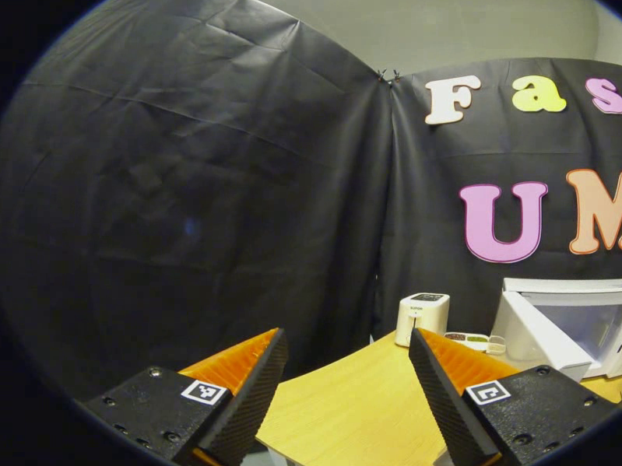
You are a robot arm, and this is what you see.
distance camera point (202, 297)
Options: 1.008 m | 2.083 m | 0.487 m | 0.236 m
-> 0.487 m
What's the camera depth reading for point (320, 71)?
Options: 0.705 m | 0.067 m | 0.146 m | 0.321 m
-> 0.705 m
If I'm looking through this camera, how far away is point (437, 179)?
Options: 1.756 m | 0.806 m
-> 0.806 m
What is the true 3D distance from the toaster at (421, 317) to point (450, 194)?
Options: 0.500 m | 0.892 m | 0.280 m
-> 0.500 m
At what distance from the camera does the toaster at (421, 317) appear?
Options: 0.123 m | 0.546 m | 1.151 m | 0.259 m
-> 0.546 m
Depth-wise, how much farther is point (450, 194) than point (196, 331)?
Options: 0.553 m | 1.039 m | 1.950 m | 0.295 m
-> 0.295 m
